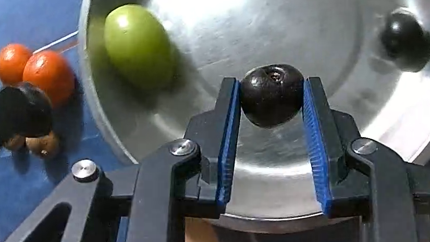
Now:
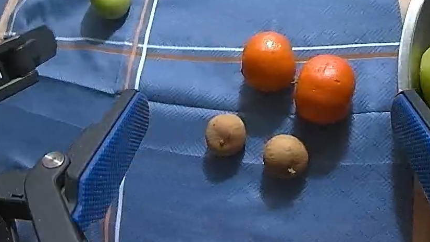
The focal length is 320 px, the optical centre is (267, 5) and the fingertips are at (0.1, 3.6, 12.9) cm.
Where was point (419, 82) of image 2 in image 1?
[106, 53]
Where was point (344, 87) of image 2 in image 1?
[47, 76]
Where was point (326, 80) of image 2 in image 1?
[31, 74]
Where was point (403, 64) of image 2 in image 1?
[82, 43]
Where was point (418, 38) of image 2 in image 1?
[97, 13]
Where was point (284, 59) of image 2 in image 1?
[16, 65]
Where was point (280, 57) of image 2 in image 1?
[13, 64]
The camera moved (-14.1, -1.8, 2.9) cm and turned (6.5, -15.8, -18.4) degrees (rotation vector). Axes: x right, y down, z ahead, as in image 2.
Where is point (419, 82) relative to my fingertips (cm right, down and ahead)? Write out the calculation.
Same point in image 1: (106, 53)
Lens distortion: too large to triangulate
Depth by eye ≈ 16.5 cm
Right of the camera ≈ 8.7 cm
Down from the camera ≈ 4.4 cm
From the fingertips = (right, down, depth) - fingertips = (8.7, 4.4, 16.5) - (0.1, 3.6, 12.9) = (8.6, 0.8, 3.6) cm
Is that point where the fingertips would close? no
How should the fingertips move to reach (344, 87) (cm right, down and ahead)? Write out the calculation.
Same point in image 1: (47, 76)
Lens distortion: too large to triangulate
Depth by eye ≈ 16.3 cm
Right of the camera ≈ 4.1 cm
Down from the camera ≈ 4.4 cm
From the fingertips = (right, down, depth) - fingertips = (4.1, 4.4, 16.3) - (0.1, 3.6, 12.9) = (4.0, 0.8, 3.4) cm
Is that point where the fingertips would close? no
